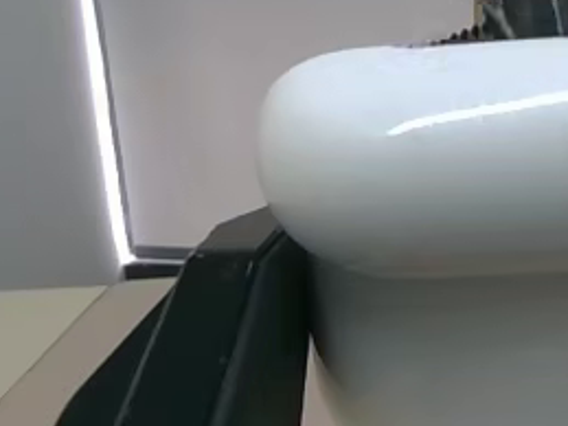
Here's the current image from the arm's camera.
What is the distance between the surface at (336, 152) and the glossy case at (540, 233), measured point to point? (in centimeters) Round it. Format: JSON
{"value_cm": 2}
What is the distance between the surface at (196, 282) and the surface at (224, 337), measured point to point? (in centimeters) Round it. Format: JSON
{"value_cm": 1}
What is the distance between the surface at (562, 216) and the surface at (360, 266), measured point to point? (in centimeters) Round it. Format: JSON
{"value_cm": 2}
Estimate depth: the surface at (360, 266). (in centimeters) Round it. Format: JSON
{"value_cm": 8}
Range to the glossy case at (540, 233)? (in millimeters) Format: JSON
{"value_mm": 75}
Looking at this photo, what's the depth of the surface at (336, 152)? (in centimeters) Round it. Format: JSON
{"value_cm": 8}
